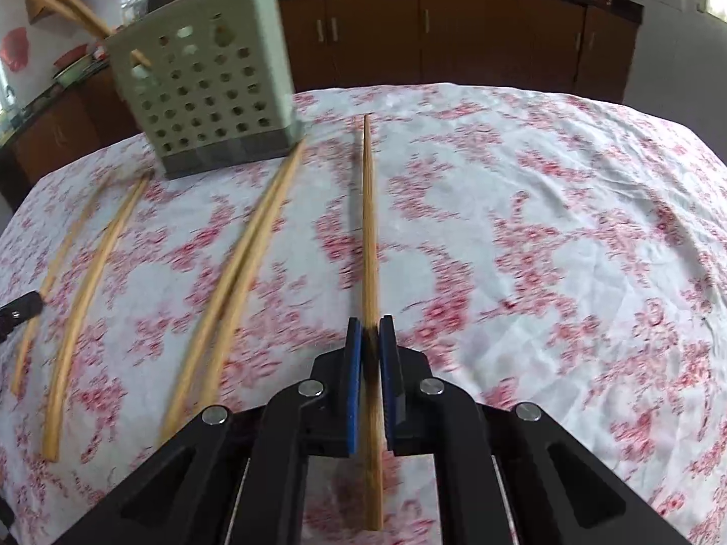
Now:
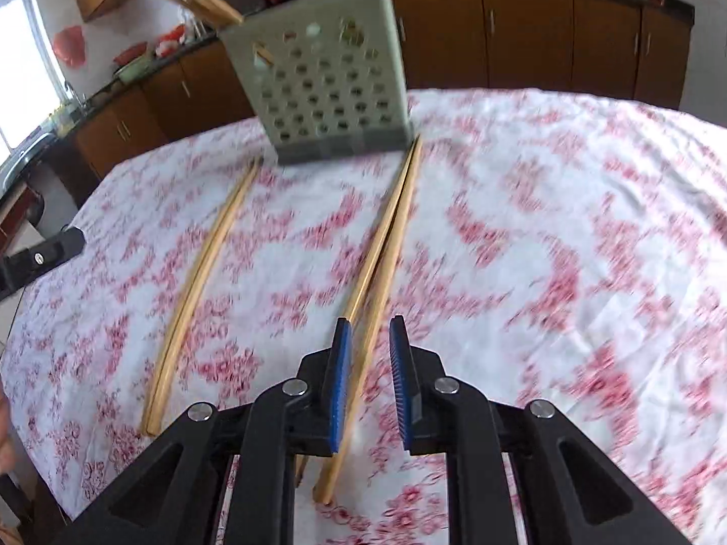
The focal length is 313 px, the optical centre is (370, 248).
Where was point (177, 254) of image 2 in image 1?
[71, 276]
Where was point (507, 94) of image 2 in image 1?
[415, 89]
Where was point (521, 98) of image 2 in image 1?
[431, 92]
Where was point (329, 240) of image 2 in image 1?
[192, 261]
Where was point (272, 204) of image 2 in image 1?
[152, 221]
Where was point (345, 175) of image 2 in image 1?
[222, 186]
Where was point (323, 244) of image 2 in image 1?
[187, 265]
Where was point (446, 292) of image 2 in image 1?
[300, 320]
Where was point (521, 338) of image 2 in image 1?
hidden
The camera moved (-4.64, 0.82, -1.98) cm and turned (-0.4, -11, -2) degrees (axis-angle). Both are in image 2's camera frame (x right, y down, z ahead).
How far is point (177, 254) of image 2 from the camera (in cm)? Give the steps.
Match in image 1: (71, 276)
Lens distortion: too large to triangulate
Depth by eye ≈ 23.0 cm
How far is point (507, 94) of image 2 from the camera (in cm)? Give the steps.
Match in image 1: (415, 89)
Lens distortion: too large to triangulate
Depth by eye ≈ 30.2 cm
